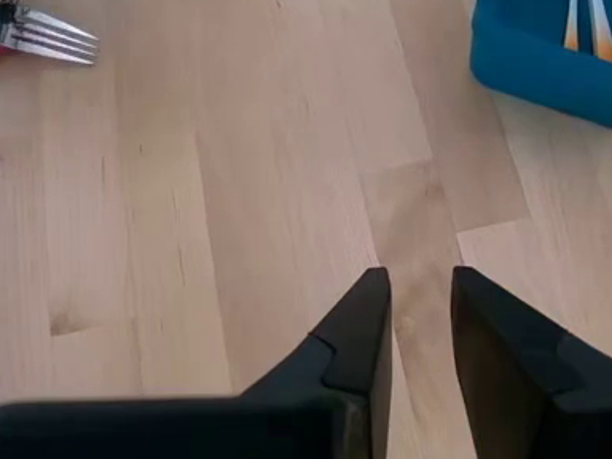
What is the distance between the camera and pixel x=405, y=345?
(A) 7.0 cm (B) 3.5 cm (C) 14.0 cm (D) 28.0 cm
D
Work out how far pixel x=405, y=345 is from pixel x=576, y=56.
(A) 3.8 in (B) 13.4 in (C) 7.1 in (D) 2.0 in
C
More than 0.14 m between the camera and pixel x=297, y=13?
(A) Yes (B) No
A
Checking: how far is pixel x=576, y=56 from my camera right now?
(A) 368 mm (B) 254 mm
B
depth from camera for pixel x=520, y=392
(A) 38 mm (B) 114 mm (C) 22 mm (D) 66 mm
D
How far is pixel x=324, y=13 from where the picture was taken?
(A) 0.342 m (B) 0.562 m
A
